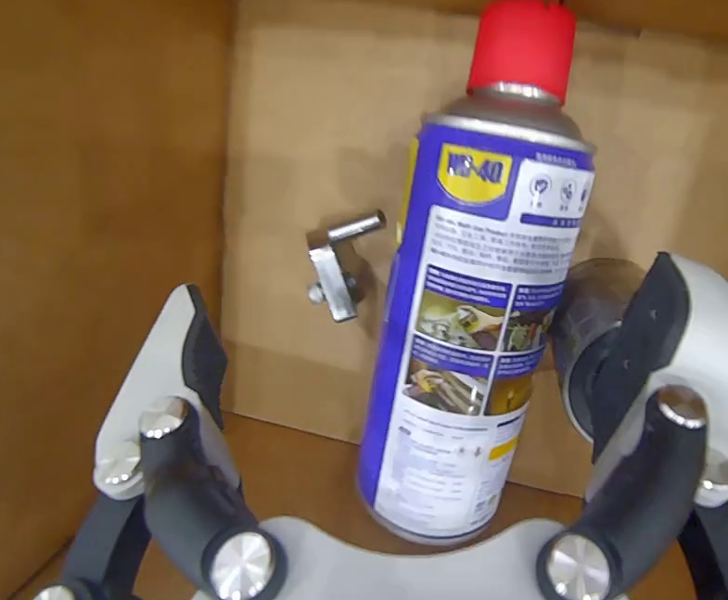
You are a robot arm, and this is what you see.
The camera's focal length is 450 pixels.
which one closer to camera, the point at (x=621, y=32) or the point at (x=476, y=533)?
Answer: The point at (x=621, y=32)
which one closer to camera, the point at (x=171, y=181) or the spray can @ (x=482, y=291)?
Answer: The spray can @ (x=482, y=291)
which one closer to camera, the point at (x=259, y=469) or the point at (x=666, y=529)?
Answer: The point at (x=666, y=529)
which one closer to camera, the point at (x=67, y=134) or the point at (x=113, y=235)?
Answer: The point at (x=67, y=134)
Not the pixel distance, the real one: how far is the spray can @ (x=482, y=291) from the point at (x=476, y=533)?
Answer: About 4.4 inches
